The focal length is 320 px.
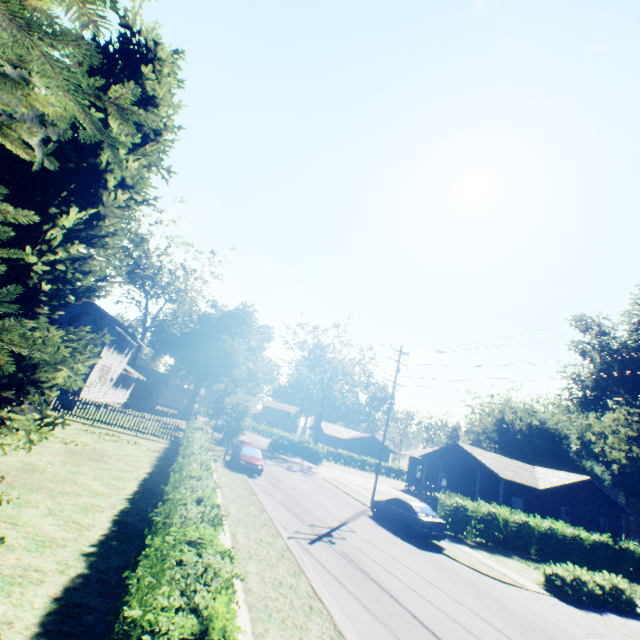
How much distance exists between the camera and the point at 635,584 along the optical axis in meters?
21.6

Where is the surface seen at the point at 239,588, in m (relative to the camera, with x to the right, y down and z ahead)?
(-1.78, 5.95, 7.09)

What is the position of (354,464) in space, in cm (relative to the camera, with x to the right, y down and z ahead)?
(618, 2588, 5731)

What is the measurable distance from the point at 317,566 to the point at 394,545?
6.41 meters

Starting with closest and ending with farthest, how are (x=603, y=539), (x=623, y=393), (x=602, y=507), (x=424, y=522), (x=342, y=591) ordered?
(x=342, y=591)
(x=424, y=522)
(x=603, y=539)
(x=602, y=507)
(x=623, y=393)

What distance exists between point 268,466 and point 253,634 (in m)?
23.8

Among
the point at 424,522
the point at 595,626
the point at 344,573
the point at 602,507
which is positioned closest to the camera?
the point at 344,573

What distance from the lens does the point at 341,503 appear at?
20.8 meters

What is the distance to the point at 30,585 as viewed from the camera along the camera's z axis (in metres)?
5.50

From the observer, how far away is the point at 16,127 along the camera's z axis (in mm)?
4254

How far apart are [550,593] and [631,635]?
2518 mm

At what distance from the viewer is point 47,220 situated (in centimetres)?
994

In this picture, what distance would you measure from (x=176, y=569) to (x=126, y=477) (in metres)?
11.6

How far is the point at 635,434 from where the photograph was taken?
48656 millimetres

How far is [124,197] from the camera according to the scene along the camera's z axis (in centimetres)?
1134

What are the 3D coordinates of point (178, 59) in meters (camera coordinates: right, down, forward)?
(-6.77, -12.47, 15.31)

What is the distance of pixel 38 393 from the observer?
41.4 feet

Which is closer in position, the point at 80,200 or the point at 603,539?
the point at 80,200

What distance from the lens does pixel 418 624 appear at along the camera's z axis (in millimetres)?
7977

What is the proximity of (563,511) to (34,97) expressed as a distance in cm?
4985

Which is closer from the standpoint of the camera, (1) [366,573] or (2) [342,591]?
(2) [342,591]

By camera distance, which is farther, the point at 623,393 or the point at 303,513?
the point at 623,393

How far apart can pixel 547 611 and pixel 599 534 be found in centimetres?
2165
